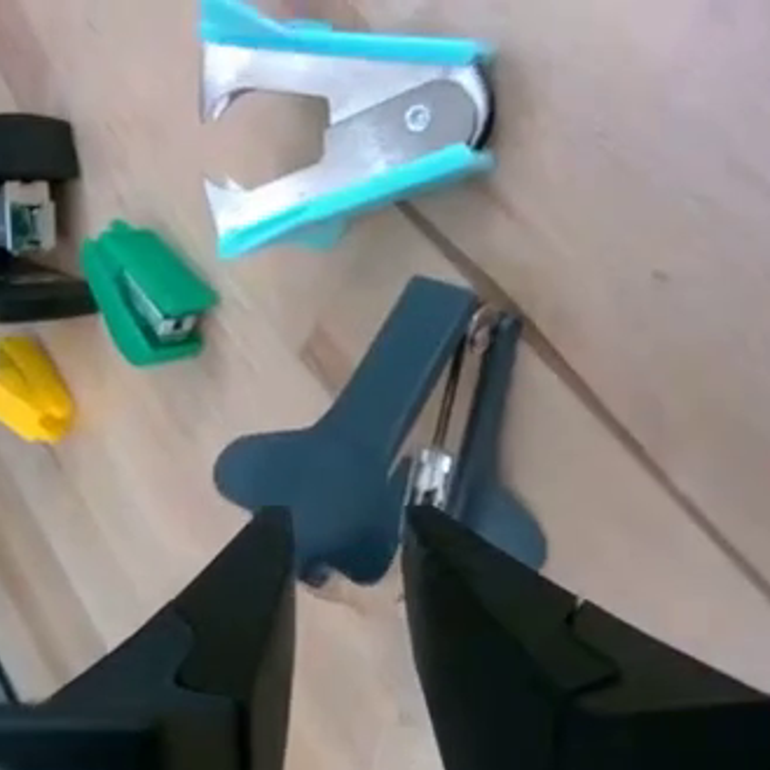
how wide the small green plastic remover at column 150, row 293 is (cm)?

2.7 cm

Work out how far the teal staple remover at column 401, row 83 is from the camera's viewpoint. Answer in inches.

4.7 in

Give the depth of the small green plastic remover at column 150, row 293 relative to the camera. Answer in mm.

188 mm

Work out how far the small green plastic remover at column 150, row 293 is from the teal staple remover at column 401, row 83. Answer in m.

0.088 m

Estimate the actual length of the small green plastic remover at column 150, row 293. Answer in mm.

41 mm

